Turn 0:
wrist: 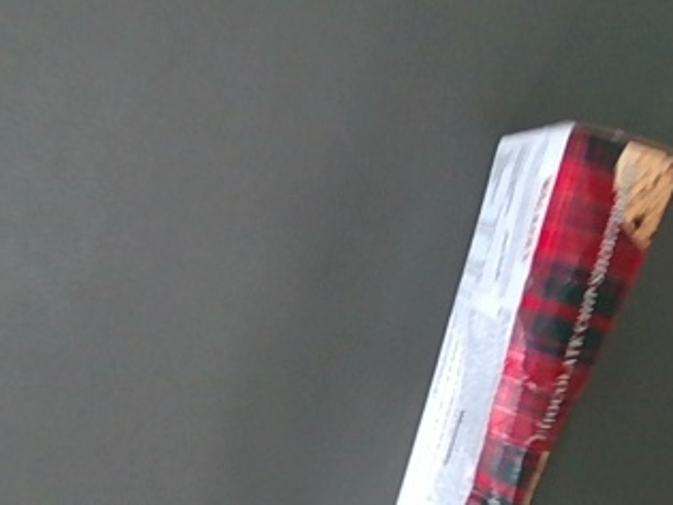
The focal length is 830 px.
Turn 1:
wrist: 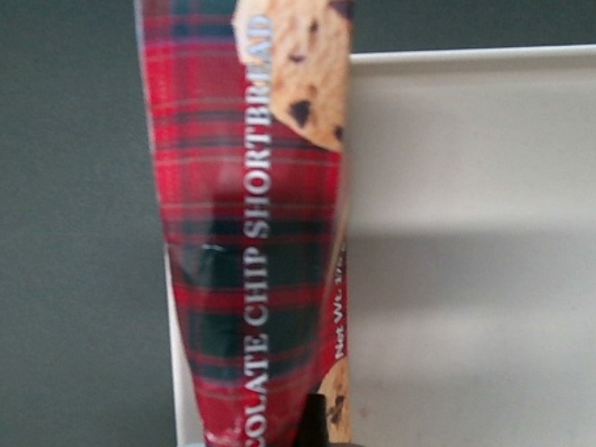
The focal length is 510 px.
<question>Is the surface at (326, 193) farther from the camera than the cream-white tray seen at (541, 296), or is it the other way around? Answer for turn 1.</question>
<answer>the cream-white tray seen at (541, 296)</answer>
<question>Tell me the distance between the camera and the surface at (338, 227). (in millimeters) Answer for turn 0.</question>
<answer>approximately 348 mm</answer>
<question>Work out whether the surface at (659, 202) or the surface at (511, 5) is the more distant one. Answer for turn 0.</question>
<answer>the surface at (511, 5)</answer>
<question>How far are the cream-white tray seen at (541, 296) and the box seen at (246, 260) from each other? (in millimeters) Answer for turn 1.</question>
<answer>approximately 147 mm</answer>
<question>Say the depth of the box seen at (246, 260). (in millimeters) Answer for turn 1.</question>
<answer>approximately 86 mm</answer>
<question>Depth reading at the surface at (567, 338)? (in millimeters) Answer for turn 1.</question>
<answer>approximately 190 mm</answer>
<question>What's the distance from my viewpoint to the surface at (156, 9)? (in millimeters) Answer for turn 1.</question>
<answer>approximately 86 mm</answer>
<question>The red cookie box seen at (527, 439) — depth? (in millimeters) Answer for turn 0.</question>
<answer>approximately 270 mm</answer>
